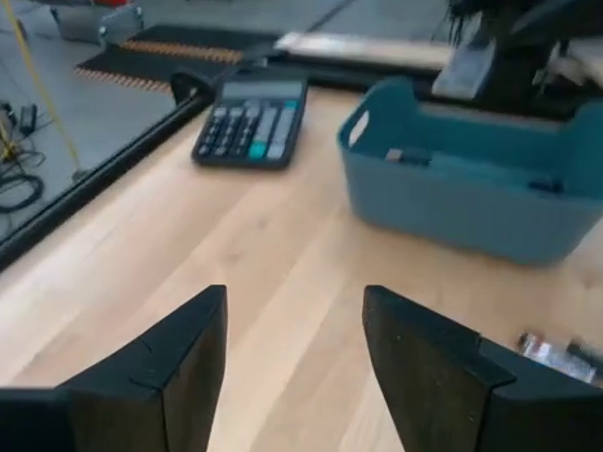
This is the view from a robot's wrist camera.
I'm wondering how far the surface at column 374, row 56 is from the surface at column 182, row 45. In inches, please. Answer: About 122.5 in.
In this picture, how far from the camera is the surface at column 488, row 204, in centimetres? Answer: Roughly 30.5 cm from the viewpoint.
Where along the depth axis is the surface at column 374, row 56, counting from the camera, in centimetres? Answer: 63.2 cm or so.
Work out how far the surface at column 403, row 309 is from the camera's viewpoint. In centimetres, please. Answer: Roughly 8.9 cm from the viewpoint.
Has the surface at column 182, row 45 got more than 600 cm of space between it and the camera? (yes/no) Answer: no
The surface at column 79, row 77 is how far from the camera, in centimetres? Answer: Close to 307.2 cm.
